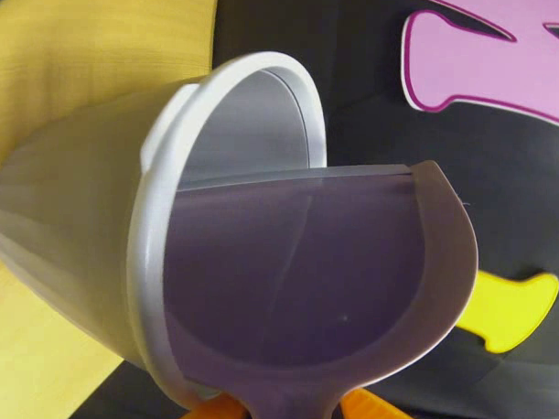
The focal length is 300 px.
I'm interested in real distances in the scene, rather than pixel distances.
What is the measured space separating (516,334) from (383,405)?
504 mm

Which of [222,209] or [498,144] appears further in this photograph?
[498,144]

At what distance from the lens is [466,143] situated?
0.330m

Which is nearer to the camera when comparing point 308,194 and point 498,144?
point 308,194

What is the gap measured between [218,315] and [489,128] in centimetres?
39.8

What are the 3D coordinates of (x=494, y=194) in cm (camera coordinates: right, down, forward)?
(29.9, -3.8, 33.2)

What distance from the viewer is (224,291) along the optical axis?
14.7 cm

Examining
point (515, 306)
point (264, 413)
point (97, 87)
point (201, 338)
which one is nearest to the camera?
point (264, 413)

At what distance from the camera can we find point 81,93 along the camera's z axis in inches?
9.49

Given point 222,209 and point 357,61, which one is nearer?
point 222,209

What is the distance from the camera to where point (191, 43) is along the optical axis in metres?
0.362

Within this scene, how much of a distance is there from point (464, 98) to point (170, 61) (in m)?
0.393

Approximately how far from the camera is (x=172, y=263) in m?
0.158

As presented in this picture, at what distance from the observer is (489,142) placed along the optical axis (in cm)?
31.0

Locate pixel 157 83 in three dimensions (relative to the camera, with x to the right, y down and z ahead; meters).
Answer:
(-0.161, -0.197, 0.336)

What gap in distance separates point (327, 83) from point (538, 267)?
0.462 m

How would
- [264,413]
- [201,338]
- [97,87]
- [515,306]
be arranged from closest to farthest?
[264,413]
[201,338]
[97,87]
[515,306]

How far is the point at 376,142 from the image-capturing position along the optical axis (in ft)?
1.300

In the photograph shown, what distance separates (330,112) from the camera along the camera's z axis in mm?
405

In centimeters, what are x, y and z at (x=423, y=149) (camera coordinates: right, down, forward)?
(19.5, -10.1, 36.6)

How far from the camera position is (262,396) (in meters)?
0.097

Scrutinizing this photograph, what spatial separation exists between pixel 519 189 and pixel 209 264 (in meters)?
0.409

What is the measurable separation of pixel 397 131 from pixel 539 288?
372 millimetres
